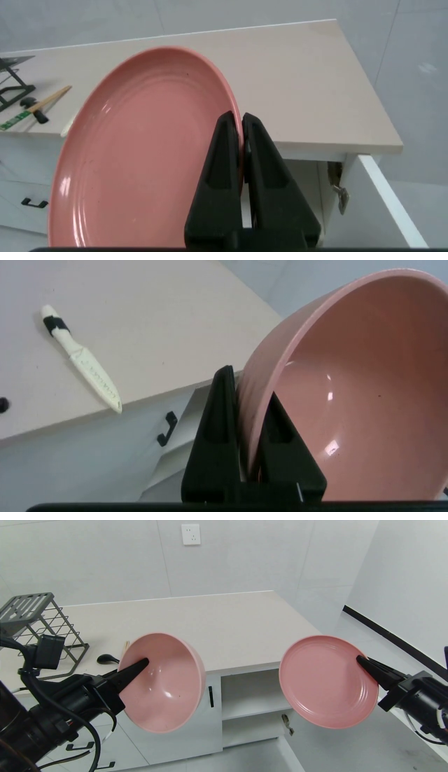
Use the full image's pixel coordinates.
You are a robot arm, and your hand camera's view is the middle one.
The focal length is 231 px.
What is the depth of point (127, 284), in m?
0.518
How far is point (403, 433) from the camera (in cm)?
15.5
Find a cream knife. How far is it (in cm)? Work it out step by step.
Pixel: (80, 361)
Opposite edges: (74, 365), (90, 352)
Apparent size = √((90 − 74)² + (365 − 352)²) = 21 px
Actual size ≈ 2.8 cm
Depth = focal length × actual size ÷ apparent size = 231 × 2.8 ÷ 21 = 30.8 cm
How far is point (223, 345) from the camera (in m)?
0.499
